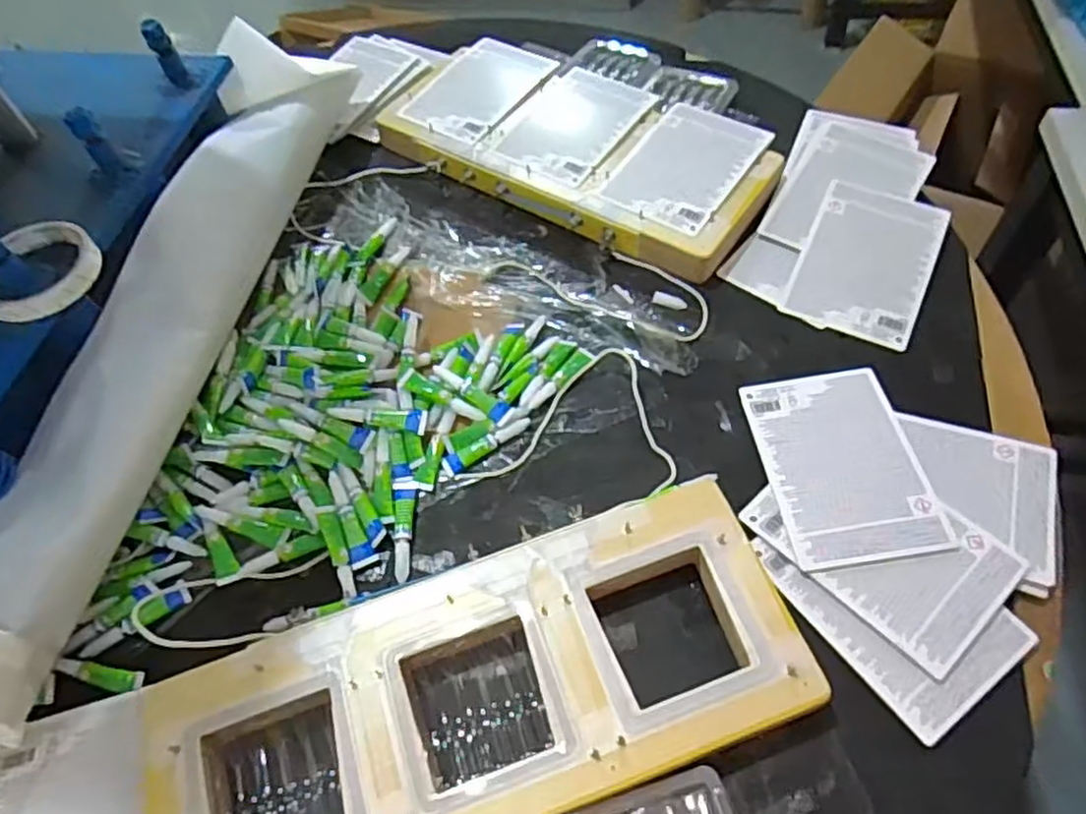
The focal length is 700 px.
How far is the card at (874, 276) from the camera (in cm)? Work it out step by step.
Endpoints: (888, 193), (840, 332)
Actual span ≈ 14.0 cm
Apparent span = √((888 - 840)² + (332 - 193)²) = 147 px
Depth = focal length · actual span / apparent span = 700 · 14.0 / 147 = 66.7 cm
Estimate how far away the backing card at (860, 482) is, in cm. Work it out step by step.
Endpoints: (814, 375), (881, 561)
Actual span ≈ 15.8 cm
Apparent span = √((881 - 814)² + (561 - 375)²) = 198 px
Depth = focal length · actual span / apparent span = 700 · 15.8 / 198 = 55.9 cm
